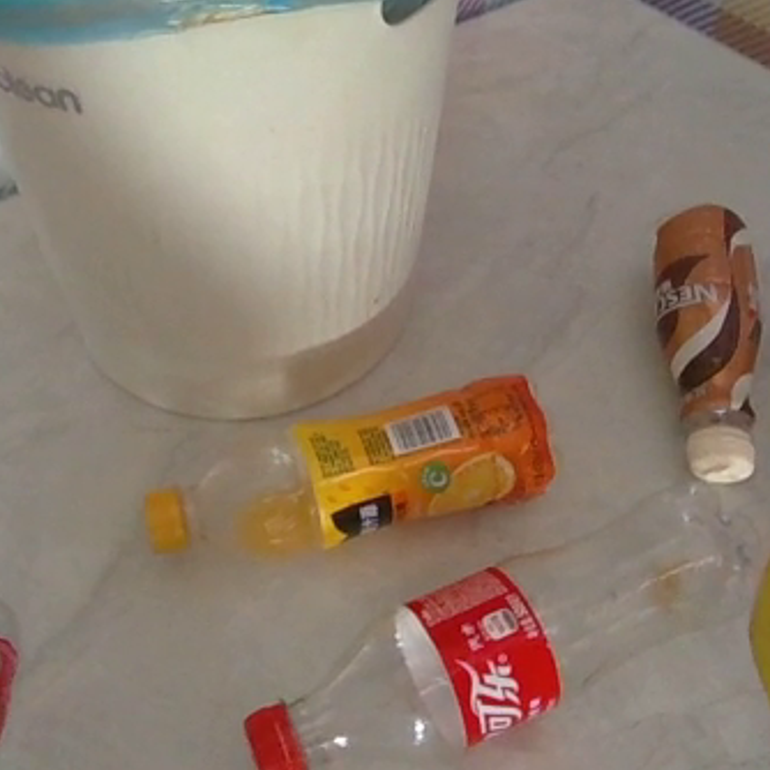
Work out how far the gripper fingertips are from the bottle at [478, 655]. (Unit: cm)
30.8 cm
